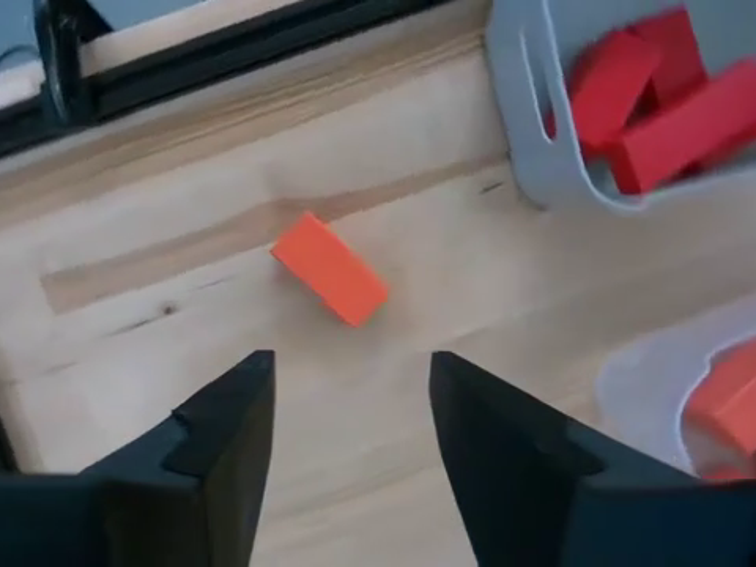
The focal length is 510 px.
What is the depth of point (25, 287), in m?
0.292
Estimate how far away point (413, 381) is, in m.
0.298
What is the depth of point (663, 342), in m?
0.298
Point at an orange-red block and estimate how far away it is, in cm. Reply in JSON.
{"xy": [309, 251], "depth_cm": 26.5}
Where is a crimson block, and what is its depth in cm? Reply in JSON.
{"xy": [670, 140], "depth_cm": 25.6}
